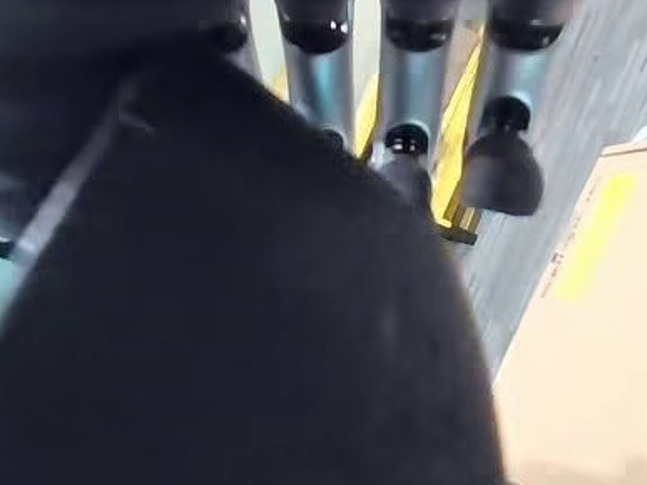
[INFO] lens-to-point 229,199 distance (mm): 61
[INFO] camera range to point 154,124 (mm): 61
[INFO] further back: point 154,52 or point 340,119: point 340,119
